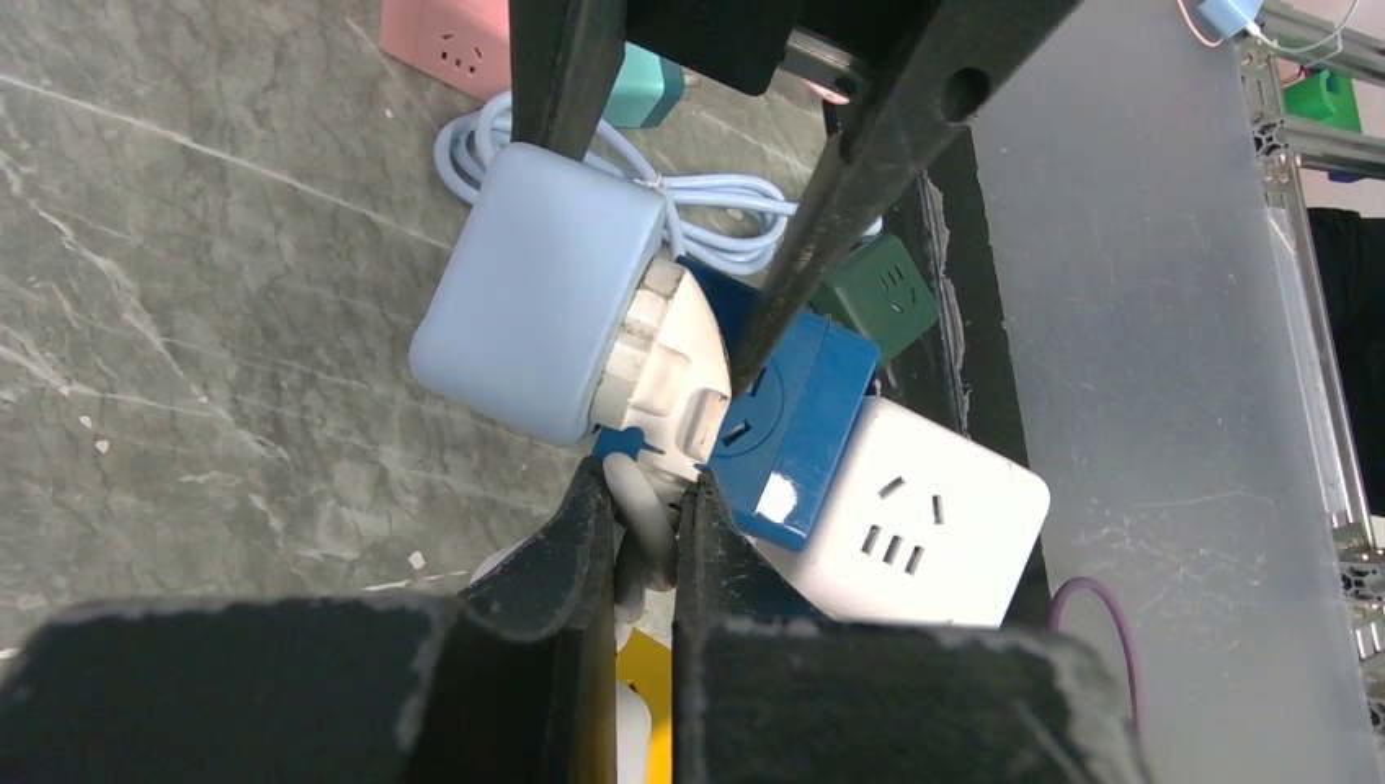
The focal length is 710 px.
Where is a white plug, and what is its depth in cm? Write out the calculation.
Position in the image: (930, 521)
Edges: (828, 491), (1015, 585)
Size in pixels = sqrt((1015 - 828)^2 + (585 - 491)^2) = 209 px
True size: about 5.6 cm
Depth = focal length * true size / size in pixels = 710 * 5.6 / 209 = 19.0 cm
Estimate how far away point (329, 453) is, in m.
0.293
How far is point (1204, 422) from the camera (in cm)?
56.8
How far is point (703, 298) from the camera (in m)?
0.129
